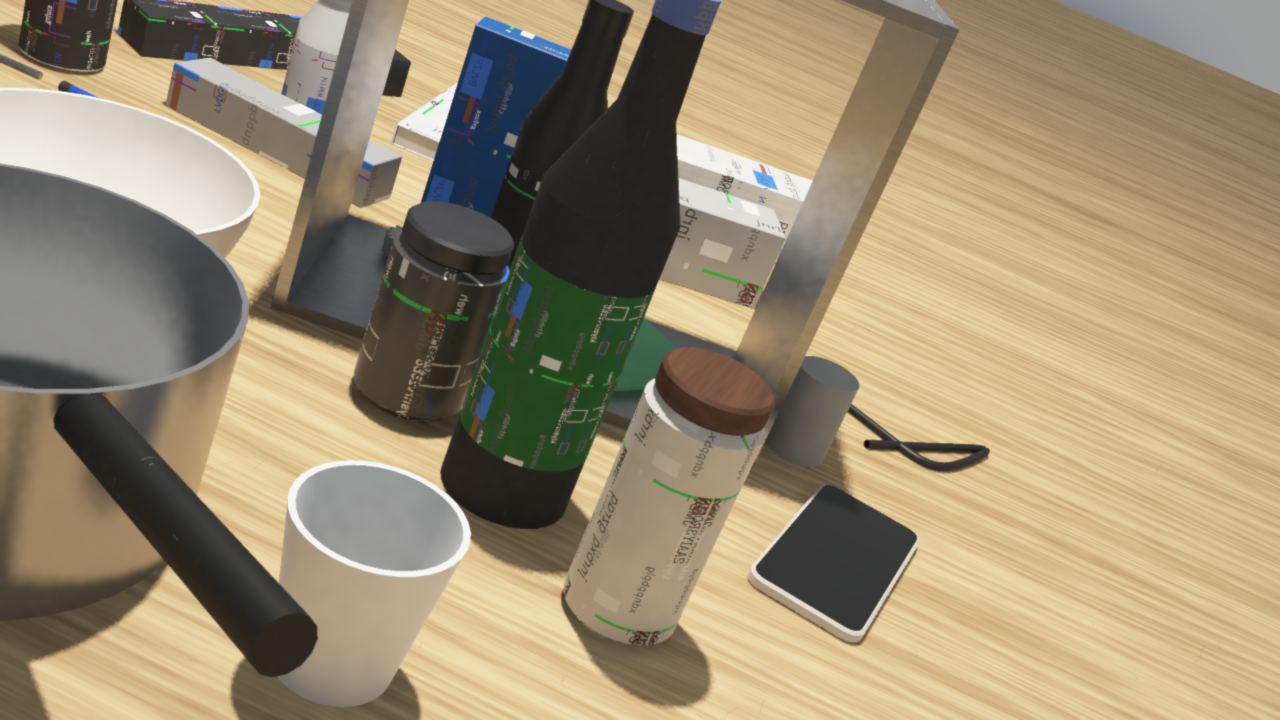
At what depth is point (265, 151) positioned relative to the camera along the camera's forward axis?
1.05 metres

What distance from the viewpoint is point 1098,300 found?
5.127 ft

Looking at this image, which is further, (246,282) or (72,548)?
(246,282)

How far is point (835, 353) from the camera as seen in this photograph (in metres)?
1.12

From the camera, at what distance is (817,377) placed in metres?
0.90

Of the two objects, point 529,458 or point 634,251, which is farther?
point 529,458

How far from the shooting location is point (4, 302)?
0.67 metres

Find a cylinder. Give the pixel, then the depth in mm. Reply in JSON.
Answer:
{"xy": [812, 412], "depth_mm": 902}

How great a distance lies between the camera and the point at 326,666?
55.4 centimetres

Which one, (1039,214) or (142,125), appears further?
(1039,214)

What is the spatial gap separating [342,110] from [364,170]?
219 mm

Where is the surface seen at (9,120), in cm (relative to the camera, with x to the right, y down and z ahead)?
(-38.7, -14.7, 81.2)

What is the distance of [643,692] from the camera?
25.60 inches

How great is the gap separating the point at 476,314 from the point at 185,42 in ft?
1.86

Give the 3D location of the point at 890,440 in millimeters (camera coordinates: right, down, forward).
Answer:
(189, 61, 1000)

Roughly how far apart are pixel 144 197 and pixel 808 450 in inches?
18.57

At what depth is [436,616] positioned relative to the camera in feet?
2.11

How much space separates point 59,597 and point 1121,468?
87.1cm

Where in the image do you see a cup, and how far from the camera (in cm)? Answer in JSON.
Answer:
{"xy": [354, 594], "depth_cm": 53.0}
